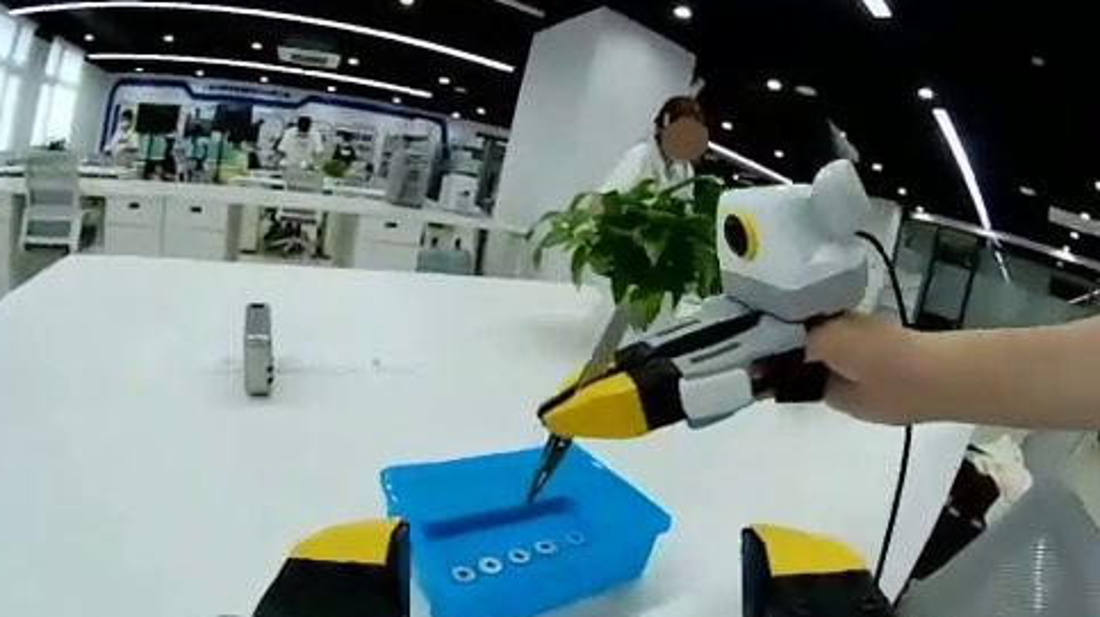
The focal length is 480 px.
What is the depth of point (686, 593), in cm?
29.1
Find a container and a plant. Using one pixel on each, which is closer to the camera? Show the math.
Container: pixel (502, 558), depth ≈ 29.3 cm
Plant: pixel (643, 237), depth ≈ 72.9 cm
Compare the depths: 29.3 < 72.9
Closer: container
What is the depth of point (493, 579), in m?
0.271
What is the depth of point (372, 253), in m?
2.512
